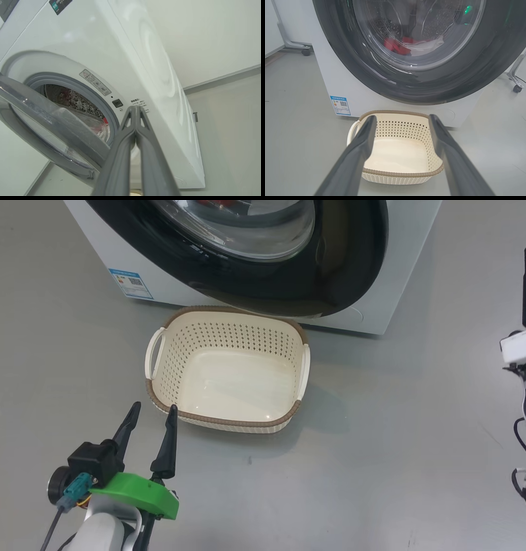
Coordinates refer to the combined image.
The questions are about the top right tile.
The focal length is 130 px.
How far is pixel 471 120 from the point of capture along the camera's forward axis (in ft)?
1.97

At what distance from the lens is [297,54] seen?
1.00 meters

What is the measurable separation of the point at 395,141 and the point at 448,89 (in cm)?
27.6

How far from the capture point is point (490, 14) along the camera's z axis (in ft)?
0.92

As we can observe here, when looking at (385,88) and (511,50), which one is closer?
(511,50)

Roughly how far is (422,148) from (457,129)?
0.19 meters

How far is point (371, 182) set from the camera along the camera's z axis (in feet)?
1.29

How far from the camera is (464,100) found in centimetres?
44.1

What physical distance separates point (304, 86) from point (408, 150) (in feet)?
2.09

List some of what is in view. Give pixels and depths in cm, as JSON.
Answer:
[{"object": "black castor", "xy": [305, 51], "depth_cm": 96.2}]

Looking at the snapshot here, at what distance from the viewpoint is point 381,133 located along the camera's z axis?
0.48m

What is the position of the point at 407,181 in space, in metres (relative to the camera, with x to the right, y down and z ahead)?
(0.033, 0.221, 0.340)

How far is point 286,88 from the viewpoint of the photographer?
70.3 centimetres

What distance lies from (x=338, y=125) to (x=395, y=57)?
367mm

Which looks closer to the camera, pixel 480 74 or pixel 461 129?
pixel 480 74

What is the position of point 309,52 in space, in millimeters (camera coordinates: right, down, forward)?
(-616, -325, 981)

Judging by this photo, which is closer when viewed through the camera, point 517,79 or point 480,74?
point 480,74

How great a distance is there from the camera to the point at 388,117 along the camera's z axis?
1.443ft
